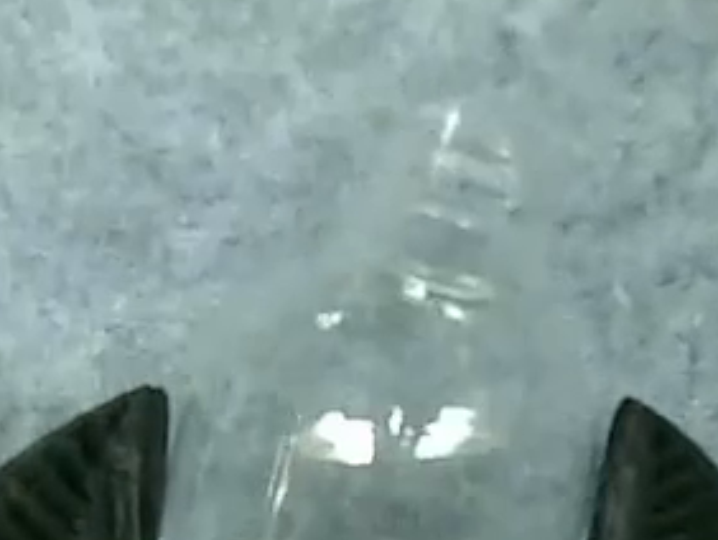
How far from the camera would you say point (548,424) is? 14 centimetres
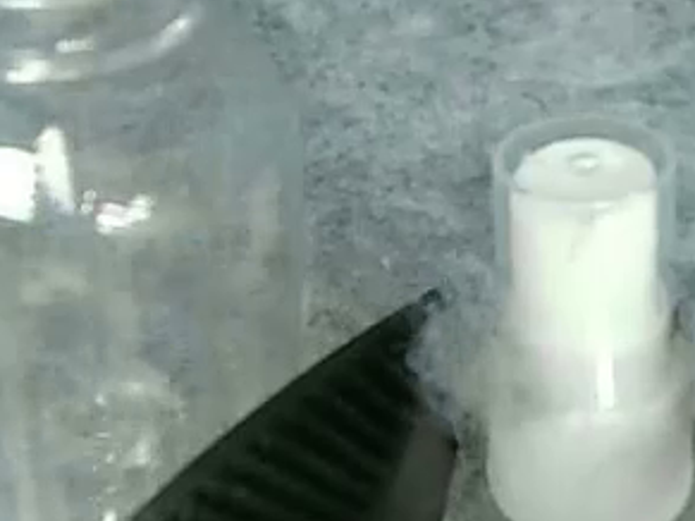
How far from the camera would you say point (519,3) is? 11 centimetres
